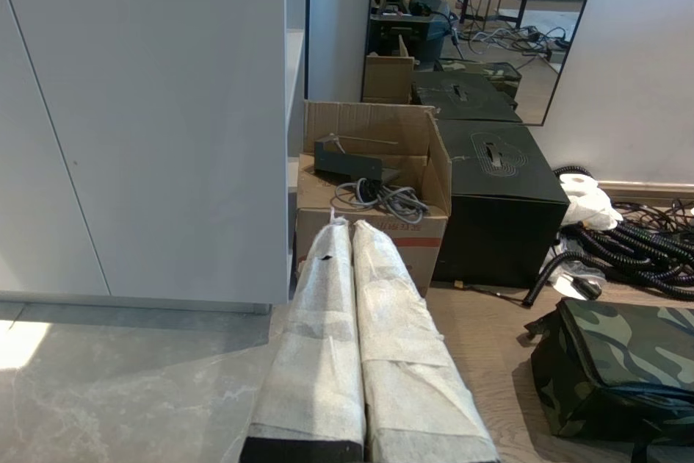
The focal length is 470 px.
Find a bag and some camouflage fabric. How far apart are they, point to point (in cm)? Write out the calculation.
Bag: pixel (654, 374), depth ≈ 73.4 cm
Camouflage fabric: pixel (501, 73), depth ≈ 129.4 cm
Difference in the image plane ≈ 69.6 cm
Depth difference = 129.4 - 73.4 = 56.0 cm
Distance = sqrt(difference in the image plane^2 + depth difference^2) = sqrt(69.6^2 + 56.0^2) = 89.3 cm
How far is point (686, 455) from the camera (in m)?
0.811
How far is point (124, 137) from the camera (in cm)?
70.1
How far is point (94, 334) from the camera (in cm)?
99.6
